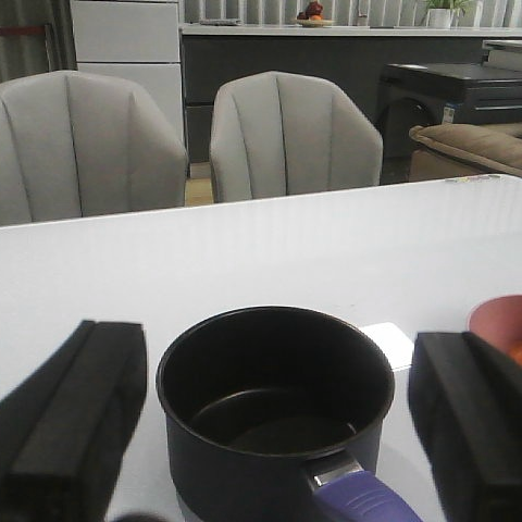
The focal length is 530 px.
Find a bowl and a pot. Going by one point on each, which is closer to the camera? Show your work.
Bowl: pixel (508, 320), depth ≈ 52.7 cm
Pot: pixel (275, 394), depth ≈ 47.6 cm
Depths: 47.6 < 52.7
Answer: pot
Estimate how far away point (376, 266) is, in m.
0.724
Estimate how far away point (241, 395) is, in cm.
47.3
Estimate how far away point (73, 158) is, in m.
1.225
